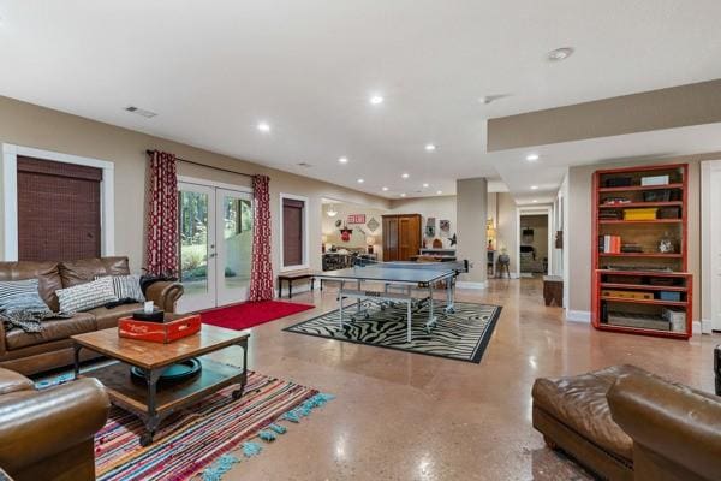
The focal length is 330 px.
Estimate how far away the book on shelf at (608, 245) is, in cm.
455.1
